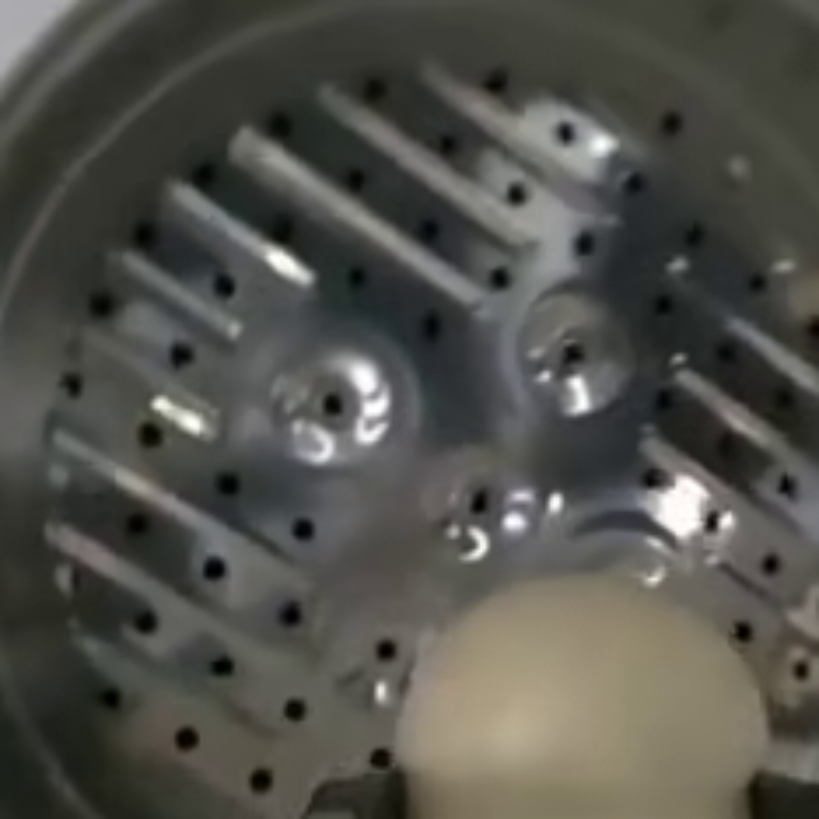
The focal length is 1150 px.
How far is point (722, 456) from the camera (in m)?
0.352
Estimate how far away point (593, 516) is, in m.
0.343
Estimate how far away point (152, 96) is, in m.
0.288
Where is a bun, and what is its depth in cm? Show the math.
Location: (586, 747)
Edges: (400, 740), (768, 740)
Span in pixels = 768 - 400 = 368 px
True span ≈ 7.5 cm
Depth = focal length * true span / span in pixels = 1150 * 7.5 / 368 = 23.4 cm
